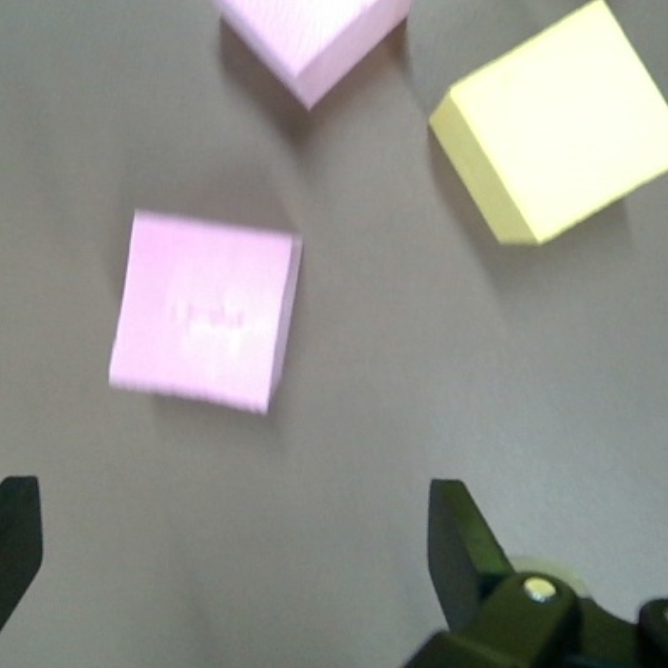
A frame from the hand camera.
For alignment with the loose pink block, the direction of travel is left.
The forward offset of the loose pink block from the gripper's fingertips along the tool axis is 3 inches.
